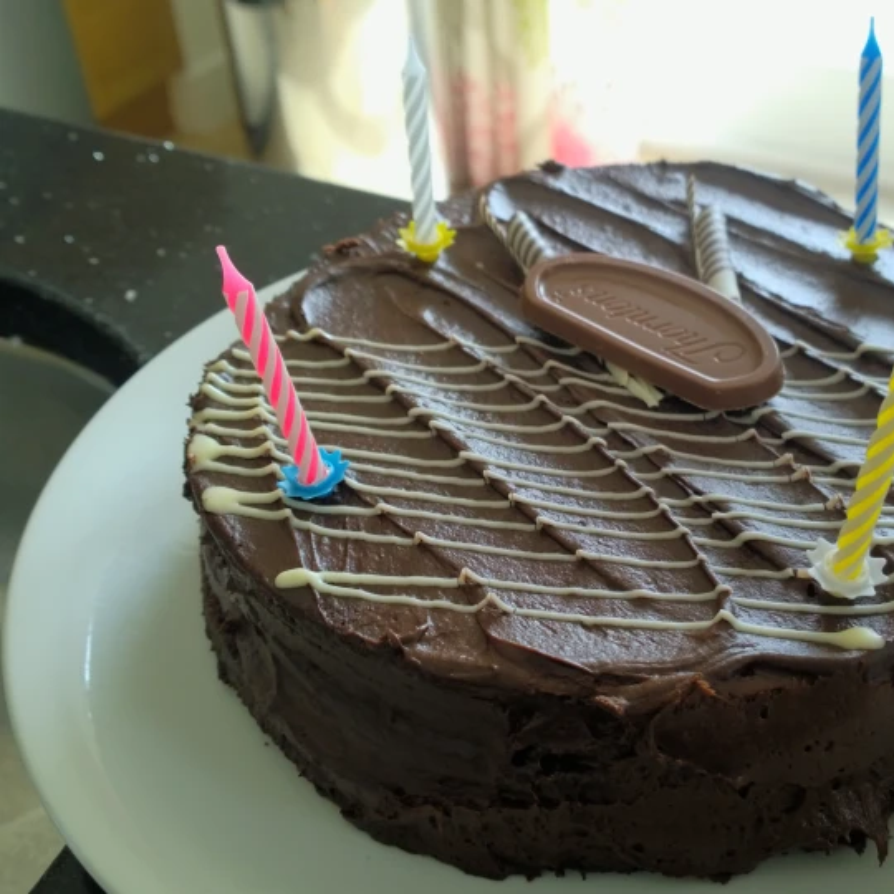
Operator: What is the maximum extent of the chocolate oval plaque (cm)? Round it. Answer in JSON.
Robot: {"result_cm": 7}
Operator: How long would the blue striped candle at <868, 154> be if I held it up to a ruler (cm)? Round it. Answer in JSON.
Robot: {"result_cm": 7}
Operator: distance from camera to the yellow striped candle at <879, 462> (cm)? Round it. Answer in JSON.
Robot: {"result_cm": 38}
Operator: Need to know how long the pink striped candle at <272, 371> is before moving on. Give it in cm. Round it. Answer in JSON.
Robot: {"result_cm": 5}
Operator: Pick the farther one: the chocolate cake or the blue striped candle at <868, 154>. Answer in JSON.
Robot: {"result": "blue striped candle"}
